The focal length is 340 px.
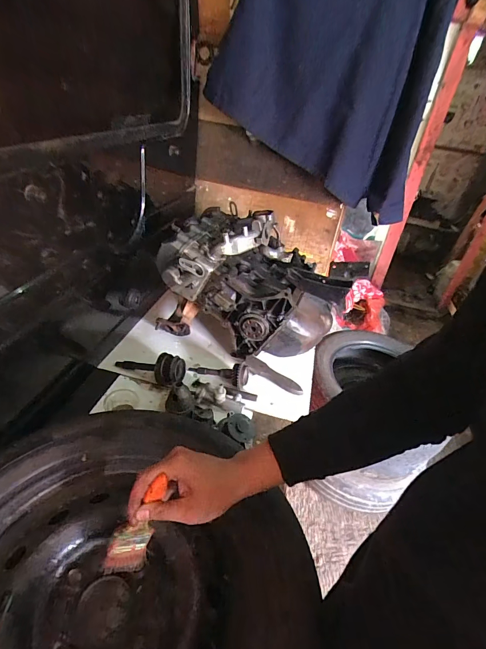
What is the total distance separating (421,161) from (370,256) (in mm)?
741

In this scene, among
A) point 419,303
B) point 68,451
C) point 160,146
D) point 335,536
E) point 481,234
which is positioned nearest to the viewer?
point 68,451

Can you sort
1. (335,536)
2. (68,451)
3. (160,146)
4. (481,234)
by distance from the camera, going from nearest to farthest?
(68,451) < (160,146) < (335,536) < (481,234)

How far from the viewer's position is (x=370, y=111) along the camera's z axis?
91.6 cm

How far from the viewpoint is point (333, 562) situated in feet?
3.828

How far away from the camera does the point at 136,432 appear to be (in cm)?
54.3

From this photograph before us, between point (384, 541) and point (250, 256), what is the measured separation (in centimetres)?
73.6

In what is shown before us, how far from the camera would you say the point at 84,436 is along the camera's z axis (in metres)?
0.524

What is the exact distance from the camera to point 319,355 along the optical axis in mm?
1271

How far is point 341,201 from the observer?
1.062 m

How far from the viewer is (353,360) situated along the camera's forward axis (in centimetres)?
146.4

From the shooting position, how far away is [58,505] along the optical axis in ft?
1.642

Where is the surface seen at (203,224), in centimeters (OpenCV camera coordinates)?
(-11.1, -28.2, 94.6)

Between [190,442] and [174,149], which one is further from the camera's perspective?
[174,149]

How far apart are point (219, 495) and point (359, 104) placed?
101.4cm

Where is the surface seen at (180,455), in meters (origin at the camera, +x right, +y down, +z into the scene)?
(-0.073, 0.153, 0.392)

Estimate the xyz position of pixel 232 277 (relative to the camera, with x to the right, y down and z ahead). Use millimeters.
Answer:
(-27, -122, 866)

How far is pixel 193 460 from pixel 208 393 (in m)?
0.429

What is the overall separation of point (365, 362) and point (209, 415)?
91.9 centimetres

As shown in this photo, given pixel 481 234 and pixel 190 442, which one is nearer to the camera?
pixel 190 442

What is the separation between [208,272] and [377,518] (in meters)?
1.168

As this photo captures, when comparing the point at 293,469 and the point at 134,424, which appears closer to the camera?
the point at 293,469

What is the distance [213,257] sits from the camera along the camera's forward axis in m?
0.855
